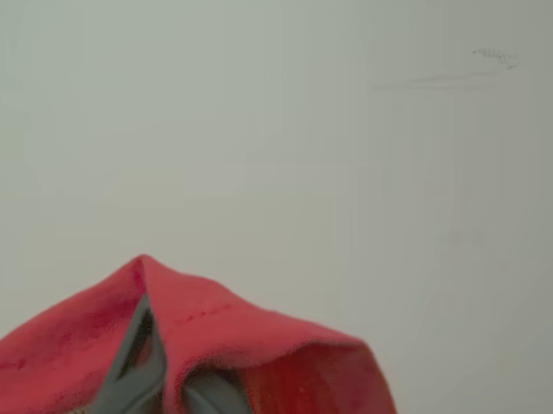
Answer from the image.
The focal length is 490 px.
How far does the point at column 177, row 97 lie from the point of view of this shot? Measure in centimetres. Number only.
41.6
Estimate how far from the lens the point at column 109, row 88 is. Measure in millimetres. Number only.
416
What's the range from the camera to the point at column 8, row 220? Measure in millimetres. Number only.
368
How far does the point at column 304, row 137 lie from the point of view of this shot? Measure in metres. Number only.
0.406
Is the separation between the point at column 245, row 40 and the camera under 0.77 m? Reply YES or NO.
YES.
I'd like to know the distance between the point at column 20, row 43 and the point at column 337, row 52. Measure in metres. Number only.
0.284
